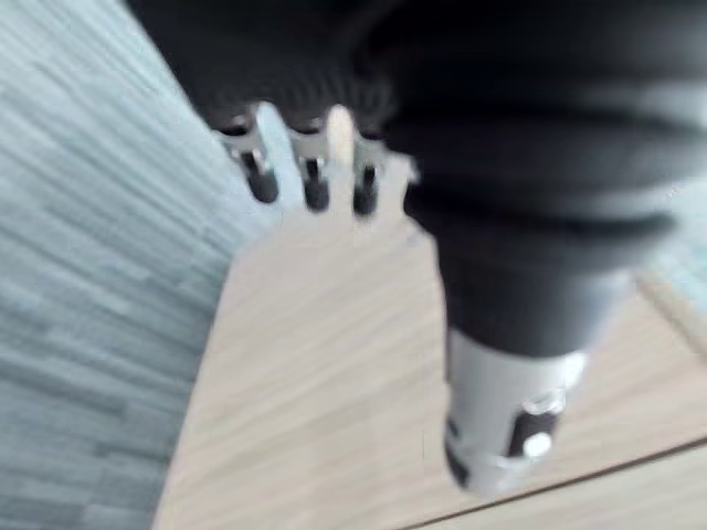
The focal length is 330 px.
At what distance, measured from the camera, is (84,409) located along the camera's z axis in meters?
0.592

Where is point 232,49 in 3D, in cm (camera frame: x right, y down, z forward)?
(-2.3, -3.9, 5.8)

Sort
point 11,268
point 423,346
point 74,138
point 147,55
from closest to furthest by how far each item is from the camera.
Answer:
point 423,346 < point 11,268 < point 74,138 < point 147,55

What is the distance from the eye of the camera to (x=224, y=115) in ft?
0.235

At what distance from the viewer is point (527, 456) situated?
0.239ft

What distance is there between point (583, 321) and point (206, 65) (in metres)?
0.085

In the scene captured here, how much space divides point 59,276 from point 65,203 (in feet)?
0.643

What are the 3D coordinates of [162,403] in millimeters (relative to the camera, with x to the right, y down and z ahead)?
(-421, 274, 707)

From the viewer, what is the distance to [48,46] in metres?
0.900

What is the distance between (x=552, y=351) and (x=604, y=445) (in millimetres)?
294

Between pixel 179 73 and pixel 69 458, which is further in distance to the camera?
pixel 69 458

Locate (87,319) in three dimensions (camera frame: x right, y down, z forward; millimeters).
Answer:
(-548, 92, 668)

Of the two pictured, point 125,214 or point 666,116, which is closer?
point 666,116

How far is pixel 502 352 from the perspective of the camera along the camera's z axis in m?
0.073

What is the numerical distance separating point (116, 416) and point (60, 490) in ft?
0.443

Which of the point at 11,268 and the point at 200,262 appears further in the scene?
the point at 200,262

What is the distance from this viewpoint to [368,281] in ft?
1.921

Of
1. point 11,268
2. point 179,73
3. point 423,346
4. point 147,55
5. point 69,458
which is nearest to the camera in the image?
point 179,73

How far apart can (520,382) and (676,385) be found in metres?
0.306

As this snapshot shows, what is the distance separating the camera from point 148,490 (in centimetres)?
60.8

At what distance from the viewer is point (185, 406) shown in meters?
0.742

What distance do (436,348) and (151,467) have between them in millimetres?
598

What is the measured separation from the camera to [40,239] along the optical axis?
672 millimetres
